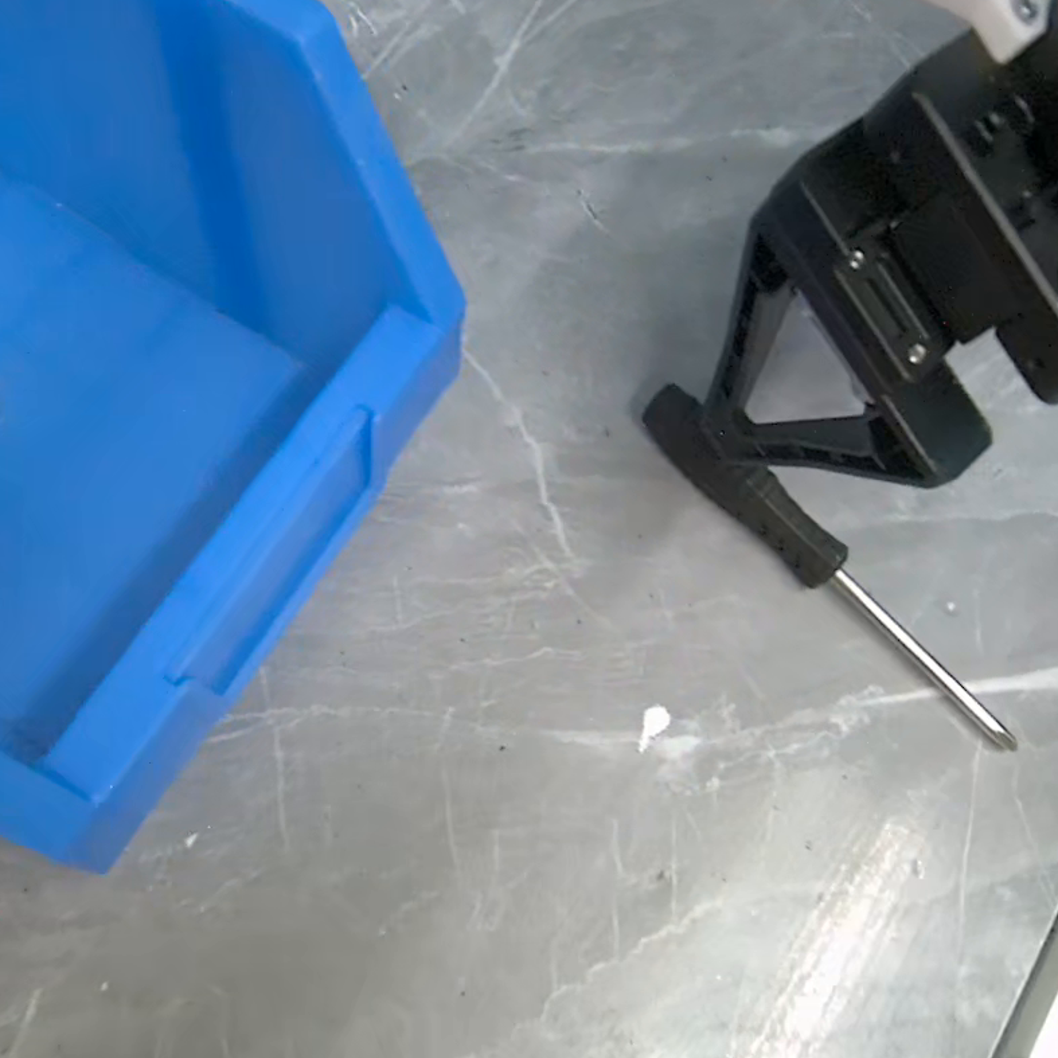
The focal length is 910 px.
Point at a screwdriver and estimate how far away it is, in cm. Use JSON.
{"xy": [731, 481], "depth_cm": 27.0}
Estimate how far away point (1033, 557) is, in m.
0.289
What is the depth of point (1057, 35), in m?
0.175
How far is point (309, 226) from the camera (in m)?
0.218
